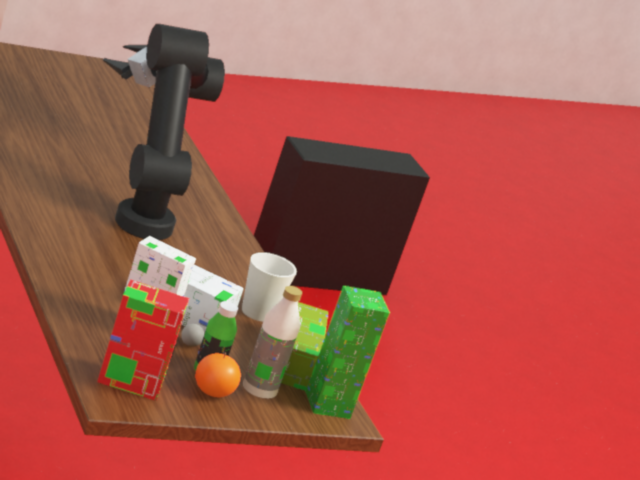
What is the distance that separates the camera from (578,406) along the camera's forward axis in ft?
16.034

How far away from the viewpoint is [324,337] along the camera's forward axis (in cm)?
315.6

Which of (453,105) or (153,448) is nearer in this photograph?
(153,448)

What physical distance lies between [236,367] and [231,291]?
233mm

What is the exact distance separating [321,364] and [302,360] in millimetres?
47

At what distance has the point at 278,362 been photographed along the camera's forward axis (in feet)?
9.915

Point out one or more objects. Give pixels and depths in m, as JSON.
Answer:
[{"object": "cup", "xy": [266, 284], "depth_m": 3.255}, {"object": "ball", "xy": [192, 335], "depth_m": 3.107}]

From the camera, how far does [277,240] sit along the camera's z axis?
4.907 meters

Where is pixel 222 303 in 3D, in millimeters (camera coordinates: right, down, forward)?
(-164, 107, 3026)

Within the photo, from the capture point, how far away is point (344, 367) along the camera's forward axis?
3022mm

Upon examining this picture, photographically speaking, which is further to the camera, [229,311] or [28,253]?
[28,253]

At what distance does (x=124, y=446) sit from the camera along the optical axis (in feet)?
13.170

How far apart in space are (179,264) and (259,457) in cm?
120.2

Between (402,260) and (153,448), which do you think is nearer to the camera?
(153,448)

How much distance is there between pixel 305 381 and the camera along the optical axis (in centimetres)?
310.8

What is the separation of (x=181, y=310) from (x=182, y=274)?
18.1 cm

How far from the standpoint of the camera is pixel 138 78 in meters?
3.715

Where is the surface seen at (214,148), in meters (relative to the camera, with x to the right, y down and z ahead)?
(-0.336, -0.291, 5.721)
